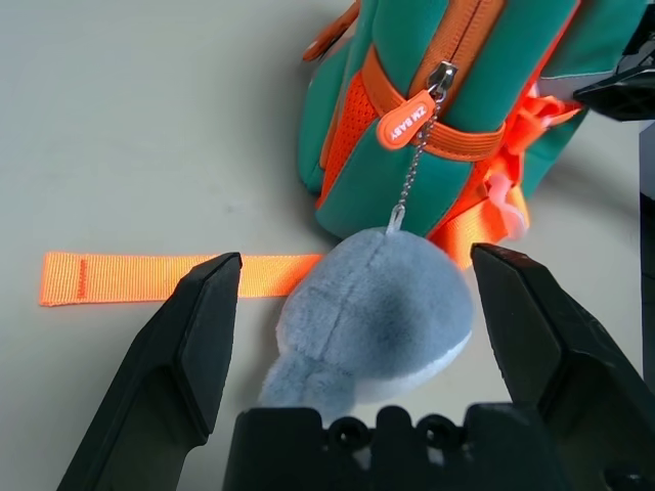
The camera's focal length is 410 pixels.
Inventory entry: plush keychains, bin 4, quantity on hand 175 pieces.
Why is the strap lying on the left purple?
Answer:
It's orange, not purple.
Is it more than 7 centimetres from the camera to the point at pixel (380, 307)?
Answer:
Yes.
Do you think point (590, 300) or point (312, 293) is closer to the camera?
Answer:
Point (312, 293).
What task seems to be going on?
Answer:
The gripper seems to be reaching for the plush toy attached to the bag.
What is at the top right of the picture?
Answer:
A green and orange backpack
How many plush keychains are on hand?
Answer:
There are 175 pieces on hand.
